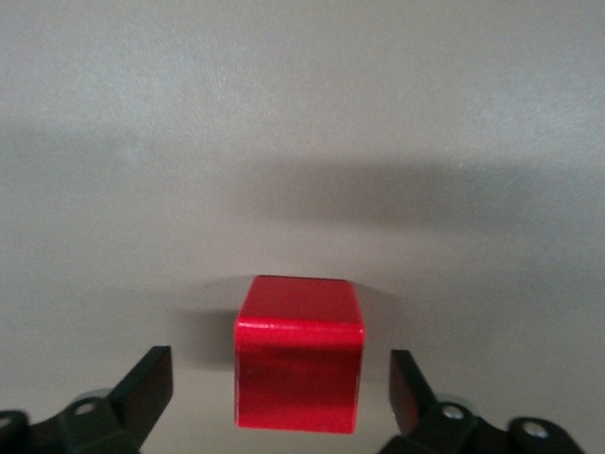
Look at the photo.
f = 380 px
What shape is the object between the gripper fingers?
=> A cube with rounded edges
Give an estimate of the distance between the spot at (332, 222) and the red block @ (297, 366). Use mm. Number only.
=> 70
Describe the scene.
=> A glossy red block sits on a plain, light grey surface between the two open black fingers of a gripper. Soft shadows fall across the surface, and no other objects are in view.
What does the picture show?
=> A black two-fingered gripper is open around a red block on a plain grey surface.
